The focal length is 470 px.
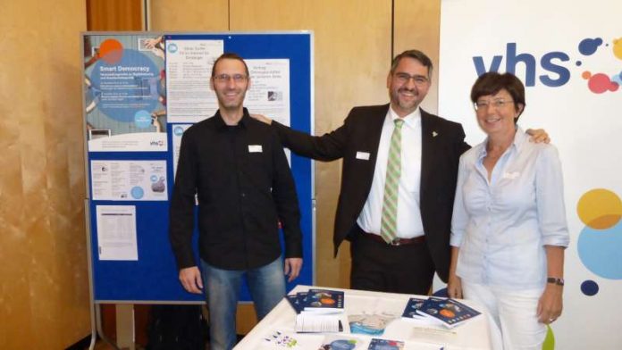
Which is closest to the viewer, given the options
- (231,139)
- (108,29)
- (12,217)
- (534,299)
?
(534,299)

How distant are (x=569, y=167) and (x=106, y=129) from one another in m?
2.49

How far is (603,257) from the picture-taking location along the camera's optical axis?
95.8 inches

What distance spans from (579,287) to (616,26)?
1.33 metres

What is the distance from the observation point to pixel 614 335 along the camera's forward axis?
2.43m

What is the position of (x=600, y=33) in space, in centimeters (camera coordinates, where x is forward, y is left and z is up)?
(237, -144, 71)

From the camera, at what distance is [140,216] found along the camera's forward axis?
270cm

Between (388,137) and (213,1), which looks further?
(213,1)

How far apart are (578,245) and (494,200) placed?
3.35 ft

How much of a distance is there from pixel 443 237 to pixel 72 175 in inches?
90.6

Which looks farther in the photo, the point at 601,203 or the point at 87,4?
the point at 87,4

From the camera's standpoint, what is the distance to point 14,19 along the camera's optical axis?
2518 mm

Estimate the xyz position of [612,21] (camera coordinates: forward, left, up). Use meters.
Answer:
(2.34, -1.49, 0.76)

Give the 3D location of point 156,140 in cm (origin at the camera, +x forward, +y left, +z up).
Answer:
(265, 86, 19)

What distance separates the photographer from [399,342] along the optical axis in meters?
1.34

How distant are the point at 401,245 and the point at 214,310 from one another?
0.88m

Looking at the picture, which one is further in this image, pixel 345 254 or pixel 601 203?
pixel 345 254

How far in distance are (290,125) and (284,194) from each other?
1.86ft

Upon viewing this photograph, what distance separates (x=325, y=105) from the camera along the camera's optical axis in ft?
10.3

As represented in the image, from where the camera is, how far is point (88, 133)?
2645 millimetres

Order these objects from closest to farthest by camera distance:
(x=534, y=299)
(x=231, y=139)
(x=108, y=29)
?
(x=534, y=299), (x=231, y=139), (x=108, y=29)

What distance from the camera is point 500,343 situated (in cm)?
165

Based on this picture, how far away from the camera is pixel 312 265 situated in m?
2.73
